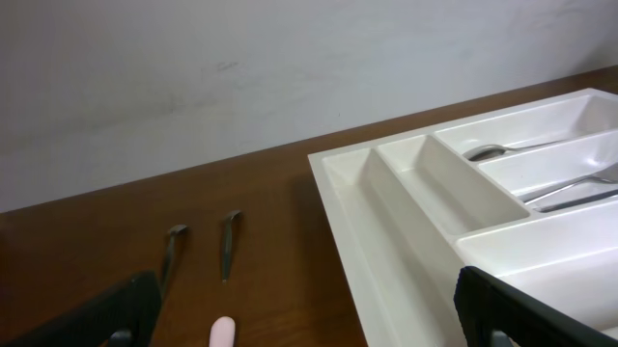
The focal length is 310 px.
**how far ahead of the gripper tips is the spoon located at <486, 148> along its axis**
13.9 in.

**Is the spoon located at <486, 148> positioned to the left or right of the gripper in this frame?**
Right.

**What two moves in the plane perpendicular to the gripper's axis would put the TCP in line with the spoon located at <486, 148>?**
Right: 10.0 in and down: 3.7 in.

